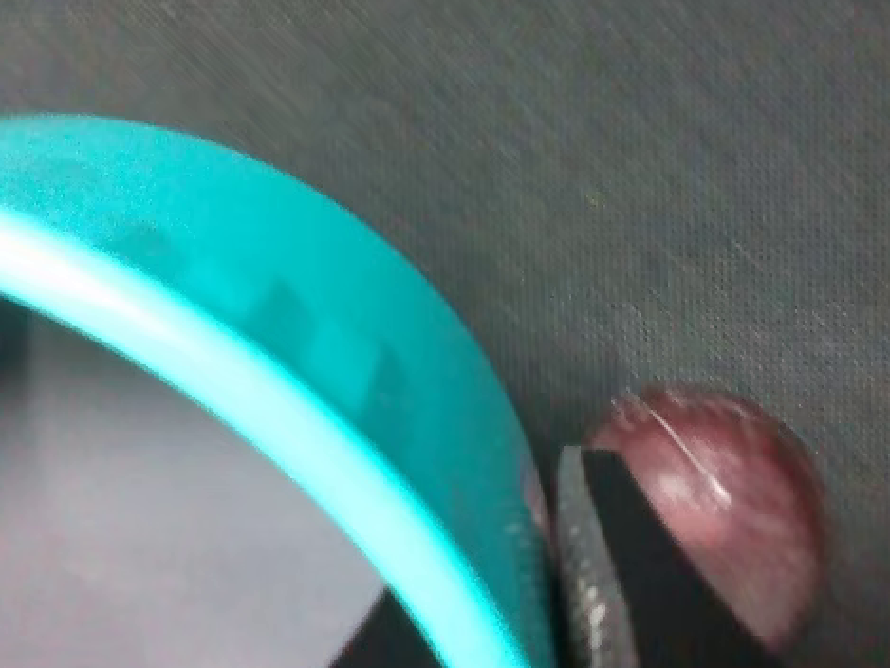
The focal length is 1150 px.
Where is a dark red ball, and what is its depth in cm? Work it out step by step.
Location: (727, 477)
Edges: (647, 389), (819, 588)
Apparent span = sqrt((819 - 647)**2 + (588 - 389)**2) = 263 px
Actual span ~ 5.3 cm
Depth = focal length * actual span / apparent span = 1150 * 5.3 / 263 = 23.2 cm
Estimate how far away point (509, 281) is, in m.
0.28
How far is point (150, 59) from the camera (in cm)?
27.7
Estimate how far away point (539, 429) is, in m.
0.28
